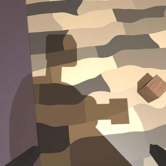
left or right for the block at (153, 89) The lateral correction needed for the block at (153, 89) is to the right.
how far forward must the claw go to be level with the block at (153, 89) The block at (153, 89) lies ahead of the gripper tips, along the gripper axis, by 10.5 cm.
